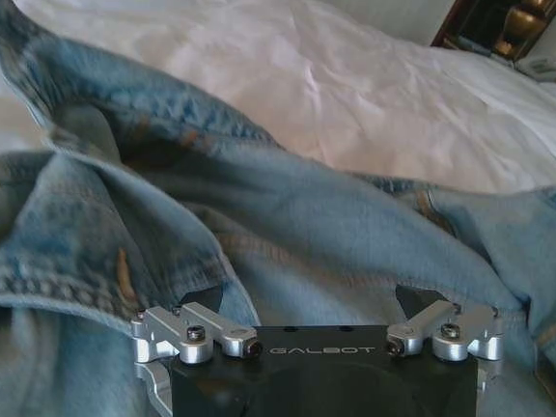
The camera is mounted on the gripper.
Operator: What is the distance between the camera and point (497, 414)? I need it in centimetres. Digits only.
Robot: 28.2
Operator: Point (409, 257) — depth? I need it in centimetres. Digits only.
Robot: 34.7
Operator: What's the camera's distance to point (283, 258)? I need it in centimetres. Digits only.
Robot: 30.1
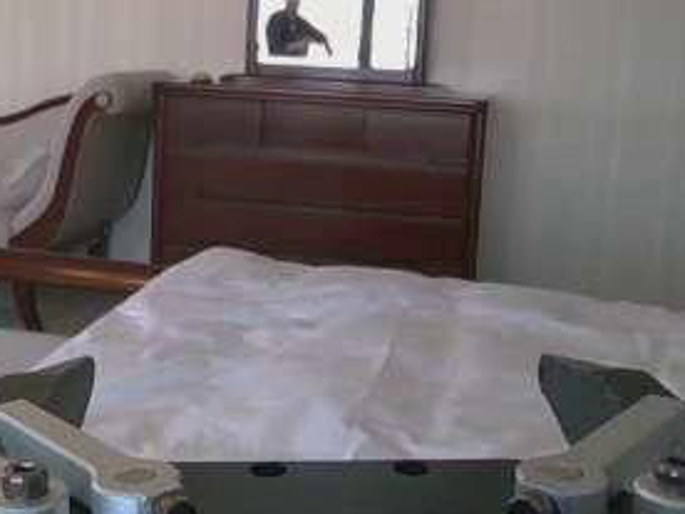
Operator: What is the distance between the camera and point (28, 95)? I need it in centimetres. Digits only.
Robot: 397.2
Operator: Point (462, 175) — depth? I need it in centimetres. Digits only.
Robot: 333.3
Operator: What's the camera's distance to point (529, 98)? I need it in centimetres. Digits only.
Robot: 371.0
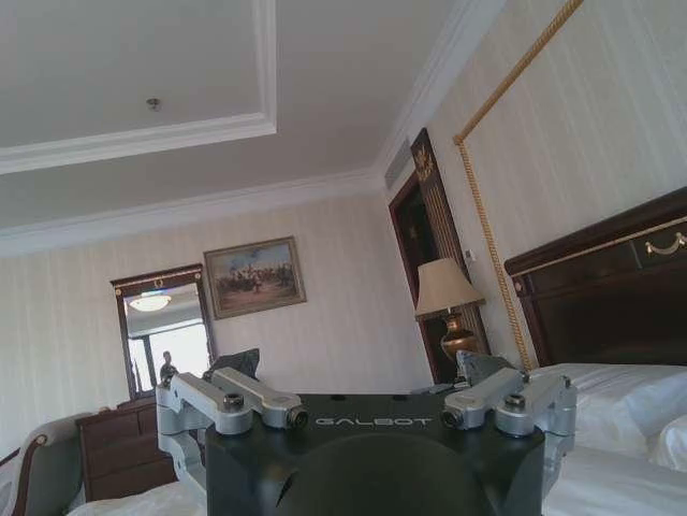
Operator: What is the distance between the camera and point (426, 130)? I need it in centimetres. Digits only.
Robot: 290.2
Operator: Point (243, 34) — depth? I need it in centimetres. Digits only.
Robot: 217.7
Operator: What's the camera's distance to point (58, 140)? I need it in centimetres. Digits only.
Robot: 264.7
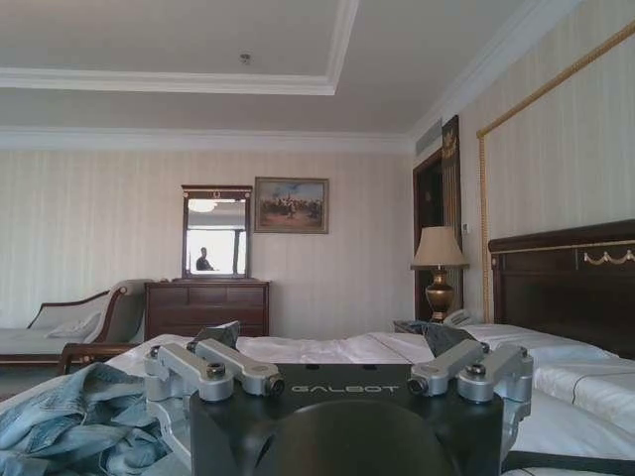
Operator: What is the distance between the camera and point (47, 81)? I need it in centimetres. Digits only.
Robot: 312.5
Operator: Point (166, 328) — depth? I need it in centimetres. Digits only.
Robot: 361.0
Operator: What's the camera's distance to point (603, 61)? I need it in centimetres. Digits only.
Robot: 169.6
